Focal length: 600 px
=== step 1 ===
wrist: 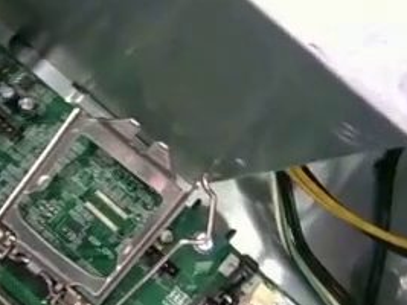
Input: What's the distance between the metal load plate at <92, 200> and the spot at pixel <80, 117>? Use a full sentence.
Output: A string stretched from the metal load plate at <92, 200> to the spot at pixel <80, 117> would measure 31 mm.
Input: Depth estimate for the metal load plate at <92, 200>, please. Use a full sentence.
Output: Measured from the camera, the metal load plate at <92, 200> is 222 mm away.
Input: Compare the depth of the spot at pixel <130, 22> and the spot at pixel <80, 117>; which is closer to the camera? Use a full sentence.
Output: Of the two, the spot at pixel <130, 22> and the spot at pixel <80, 117>, the one nearest the camera is the spot at pixel <130, 22>.
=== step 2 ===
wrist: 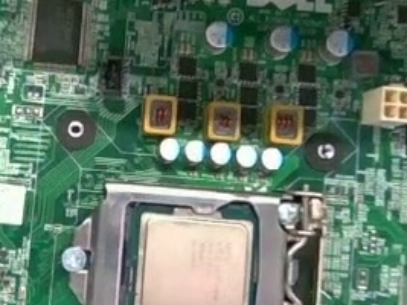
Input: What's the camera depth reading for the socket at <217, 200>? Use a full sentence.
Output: Measured from the camera, the socket at <217, 200> is 179 mm away.
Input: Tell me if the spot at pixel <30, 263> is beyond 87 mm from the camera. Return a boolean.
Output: True
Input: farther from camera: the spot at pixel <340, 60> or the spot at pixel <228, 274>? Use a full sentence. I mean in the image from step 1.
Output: In terms of distance to the camera, between the spot at pixel <340, 60> and the spot at pixel <228, 274> the larger belongs to the spot at pixel <228, 274>.
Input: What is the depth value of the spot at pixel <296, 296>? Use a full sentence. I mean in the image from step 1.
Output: The spot at pixel <296, 296> sits 242 mm from the camera.
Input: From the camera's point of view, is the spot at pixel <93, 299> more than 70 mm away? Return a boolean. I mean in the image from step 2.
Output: True
